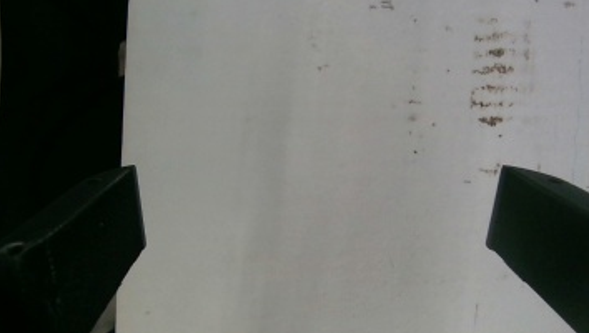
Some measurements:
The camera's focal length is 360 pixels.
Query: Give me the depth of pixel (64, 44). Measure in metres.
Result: About 0.303 m from the camera.
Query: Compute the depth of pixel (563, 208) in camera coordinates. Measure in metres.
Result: Its depth is about 0.076 m.
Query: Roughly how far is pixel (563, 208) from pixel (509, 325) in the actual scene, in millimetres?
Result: 223 mm
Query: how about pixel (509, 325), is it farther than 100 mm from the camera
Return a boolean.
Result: true
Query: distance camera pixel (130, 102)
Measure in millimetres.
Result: About 219 mm from the camera.
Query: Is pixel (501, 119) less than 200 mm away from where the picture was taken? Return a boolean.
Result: false
